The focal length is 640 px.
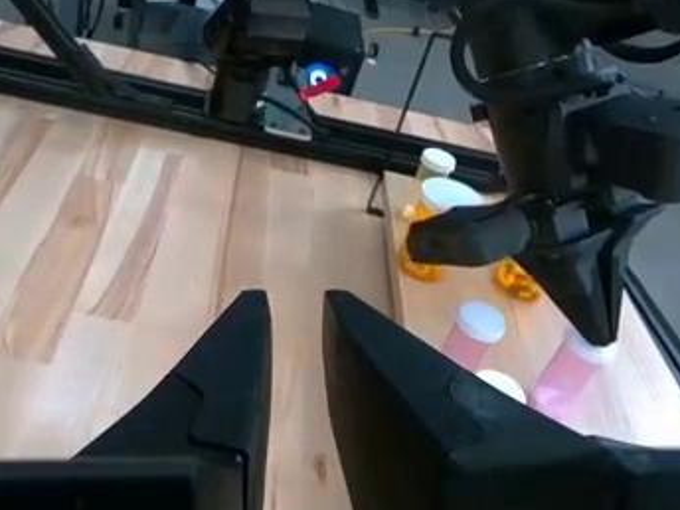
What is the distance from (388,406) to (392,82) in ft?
10.621

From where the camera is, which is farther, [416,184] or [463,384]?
[416,184]

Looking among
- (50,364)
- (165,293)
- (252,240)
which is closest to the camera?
(50,364)

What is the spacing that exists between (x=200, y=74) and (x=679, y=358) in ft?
1.796

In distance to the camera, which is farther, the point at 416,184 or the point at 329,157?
the point at 329,157

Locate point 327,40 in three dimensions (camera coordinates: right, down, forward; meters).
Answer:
(-0.043, -0.696, 2.072)

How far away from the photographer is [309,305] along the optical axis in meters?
0.498

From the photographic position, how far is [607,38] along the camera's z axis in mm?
309

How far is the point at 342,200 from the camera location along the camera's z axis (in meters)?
0.633

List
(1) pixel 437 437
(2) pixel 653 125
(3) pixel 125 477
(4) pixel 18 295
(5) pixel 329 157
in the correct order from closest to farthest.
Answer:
(3) pixel 125 477 < (1) pixel 437 437 < (2) pixel 653 125 < (4) pixel 18 295 < (5) pixel 329 157

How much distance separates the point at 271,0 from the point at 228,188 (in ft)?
0.575

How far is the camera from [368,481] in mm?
89

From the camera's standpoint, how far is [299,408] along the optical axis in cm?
41.8

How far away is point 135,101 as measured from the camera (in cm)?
62.9

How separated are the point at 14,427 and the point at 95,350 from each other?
0.072 metres

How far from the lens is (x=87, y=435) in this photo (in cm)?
35.4

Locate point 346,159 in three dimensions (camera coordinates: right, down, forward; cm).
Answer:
(0.6, -10.0, 67.8)

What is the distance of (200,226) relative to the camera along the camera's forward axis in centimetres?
53.4

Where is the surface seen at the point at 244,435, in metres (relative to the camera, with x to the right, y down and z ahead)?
(-0.009, 0.017, 0.063)

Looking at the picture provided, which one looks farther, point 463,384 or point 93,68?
point 93,68

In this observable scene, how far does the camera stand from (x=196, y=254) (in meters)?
0.505

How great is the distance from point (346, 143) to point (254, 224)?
17.7cm

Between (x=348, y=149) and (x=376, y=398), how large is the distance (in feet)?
2.001
